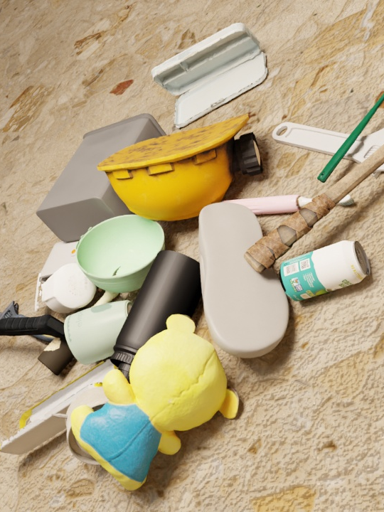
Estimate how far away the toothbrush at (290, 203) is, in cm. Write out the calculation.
Edge pixels: (229, 201), (350, 195)
Physical span parallel to the image plane ~ 17.7 cm
Span in pixels = sqrt((350 - 229)**2 + (201 - 195)**2) = 121 px
Focal length ~ 650 px
Depth = focal length * physical span / span in pixels = 650 * 17.7 / 121 = 95.1 cm
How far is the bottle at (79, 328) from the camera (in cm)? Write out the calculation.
Edge pixels: (114, 292), (58, 374)
Physical span parallel to the image plane ~ 16.7 cm
Span in pixels = sqrt((114 - 58)**2 + (374 - 292)**2) = 99 px
Depth = focal length * physical span / span in pixels = 650 * 16.7 / 99 = 109.6 cm
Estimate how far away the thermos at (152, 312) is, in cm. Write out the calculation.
Edge pixels: (189, 257), (127, 377)
Physical span parallel to the image plane ~ 19.7 cm
Span in pixels = sqrt((189 - 127)**2 + (377 - 257)**2) = 135 px
Depth = focal length * physical span / span in pixels = 650 * 19.7 / 135 = 94.9 cm
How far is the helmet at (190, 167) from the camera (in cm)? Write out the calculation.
Edge pixels: (113, 189), (259, 150)
Physical span parallel to the image plane ~ 24.6 cm
Span in pixels = sqrt((259 - 113)**2 + (189 - 150)**2) = 151 px
Depth = focal length * physical span / span in pixels = 650 * 24.6 / 151 = 105.9 cm
